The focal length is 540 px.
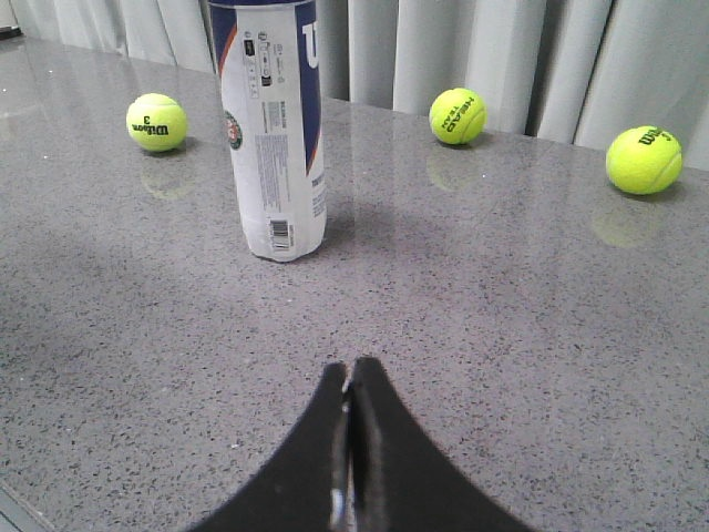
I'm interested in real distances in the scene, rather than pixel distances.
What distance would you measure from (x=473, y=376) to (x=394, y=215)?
0.215 m

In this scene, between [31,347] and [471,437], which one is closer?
[471,437]

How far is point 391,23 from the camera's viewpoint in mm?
751

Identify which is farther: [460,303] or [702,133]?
[702,133]

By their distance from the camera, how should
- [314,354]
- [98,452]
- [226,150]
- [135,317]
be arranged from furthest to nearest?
1. [226,150]
2. [135,317]
3. [314,354]
4. [98,452]

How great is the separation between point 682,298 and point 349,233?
0.273 metres

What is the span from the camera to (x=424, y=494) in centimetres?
6.7

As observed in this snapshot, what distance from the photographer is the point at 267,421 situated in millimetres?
330

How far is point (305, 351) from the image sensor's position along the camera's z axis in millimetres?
379

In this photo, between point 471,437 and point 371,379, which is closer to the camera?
point 371,379

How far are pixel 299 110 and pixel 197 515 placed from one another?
26.5cm

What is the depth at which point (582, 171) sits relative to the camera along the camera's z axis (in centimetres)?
60.3

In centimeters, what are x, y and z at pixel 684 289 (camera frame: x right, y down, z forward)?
(25.8, 2.8, 42.6)

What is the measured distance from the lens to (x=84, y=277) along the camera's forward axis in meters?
0.458

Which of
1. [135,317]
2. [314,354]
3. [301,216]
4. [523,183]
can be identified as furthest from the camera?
[523,183]

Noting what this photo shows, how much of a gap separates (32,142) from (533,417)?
0.690 meters

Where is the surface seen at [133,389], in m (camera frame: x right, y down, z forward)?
(-0.140, 0.088, 0.355)

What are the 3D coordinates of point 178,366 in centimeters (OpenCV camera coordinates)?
(-11.6, 7.6, 37.1)

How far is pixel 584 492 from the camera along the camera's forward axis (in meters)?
0.287

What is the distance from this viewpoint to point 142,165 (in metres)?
0.643

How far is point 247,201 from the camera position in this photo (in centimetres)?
43.7

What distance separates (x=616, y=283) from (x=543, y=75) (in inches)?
13.31

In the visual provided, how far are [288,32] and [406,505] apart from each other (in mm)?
344
